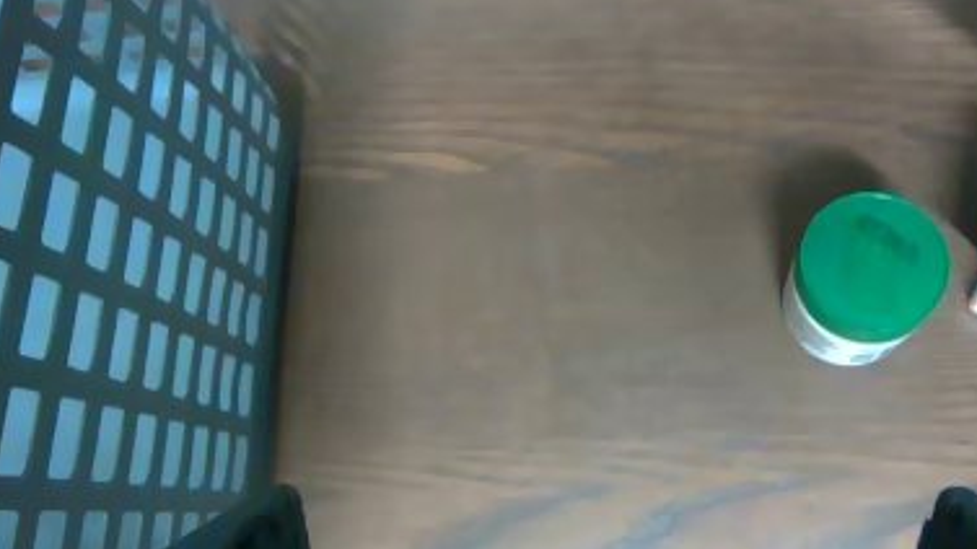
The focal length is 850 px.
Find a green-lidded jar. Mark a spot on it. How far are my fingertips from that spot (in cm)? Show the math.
Where the fingertips would meet: at (599, 534), depth ≈ 9.5 cm
Green-lidded jar: at (869, 278), depth ≈ 37.2 cm
Ahead = object depth - fingertip depth = 37.2 - 9.5 = 27.7 cm
Right of the fingertips ≈ 11.7 cm
Down from the fingertips ≈ -1.5 cm
Total distance = √(ahead² + right² + down²) = √(27.7² + 11.7² + (-1.5)²) = 30.1 cm
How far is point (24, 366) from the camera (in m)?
0.252
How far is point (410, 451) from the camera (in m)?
0.450
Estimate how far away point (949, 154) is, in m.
0.473
